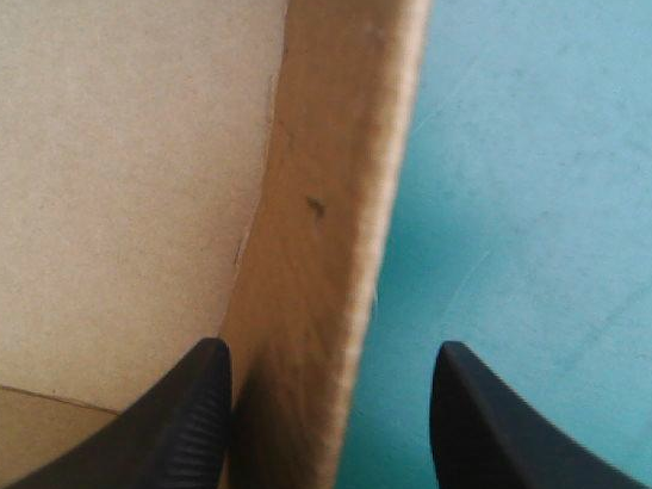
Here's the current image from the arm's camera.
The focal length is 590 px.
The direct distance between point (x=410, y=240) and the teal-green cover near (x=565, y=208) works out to 0.04 m.
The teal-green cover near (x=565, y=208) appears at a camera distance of 0.17 m.
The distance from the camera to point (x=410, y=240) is 0.17 m.
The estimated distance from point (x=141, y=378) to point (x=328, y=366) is 0.11 m.
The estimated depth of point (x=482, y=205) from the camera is 0.17 m.
